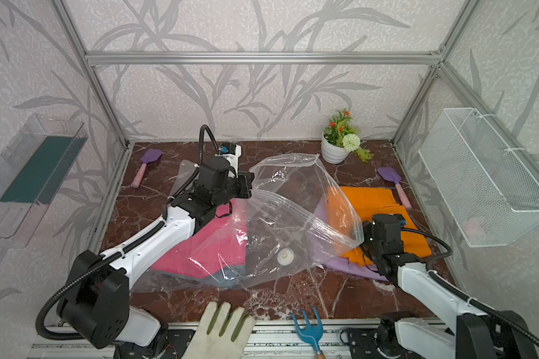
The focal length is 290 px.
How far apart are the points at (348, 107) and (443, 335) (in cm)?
83.1
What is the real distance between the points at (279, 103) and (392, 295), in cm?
75.7
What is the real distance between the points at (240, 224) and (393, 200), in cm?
55.6
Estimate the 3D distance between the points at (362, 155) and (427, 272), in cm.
54.5
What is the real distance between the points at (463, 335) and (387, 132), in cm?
95.9
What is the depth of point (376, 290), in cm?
84.7
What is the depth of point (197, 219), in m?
0.591
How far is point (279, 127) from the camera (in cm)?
122.6
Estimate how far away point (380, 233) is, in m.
0.706
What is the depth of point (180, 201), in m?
0.609
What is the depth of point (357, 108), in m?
1.166
